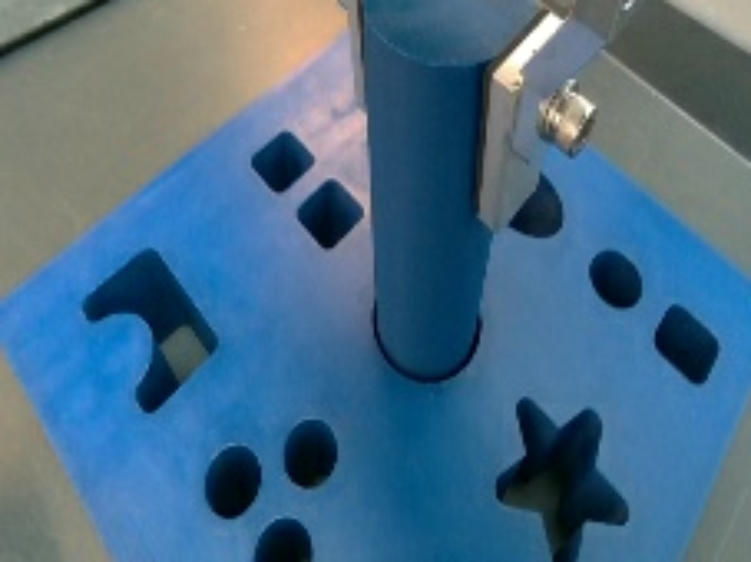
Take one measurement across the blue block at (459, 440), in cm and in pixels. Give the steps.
True size ≈ 25.1 cm
Endpoints: (53, 262), (686, 540)
Apparent size = √((686 - 53)² + (540 - 262)²) = 691 px
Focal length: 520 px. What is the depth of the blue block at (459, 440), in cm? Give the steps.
Depth = focal length · true size / apparent size = 520 · 25.1 / 691 = 18.9 cm
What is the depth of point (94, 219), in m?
0.280
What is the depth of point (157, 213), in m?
0.221
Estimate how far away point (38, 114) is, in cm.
31.2
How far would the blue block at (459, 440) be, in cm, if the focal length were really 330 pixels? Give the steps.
Depth = focal length · true size / apparent size = 330 · 25.1 / 691 = 12.0 cm
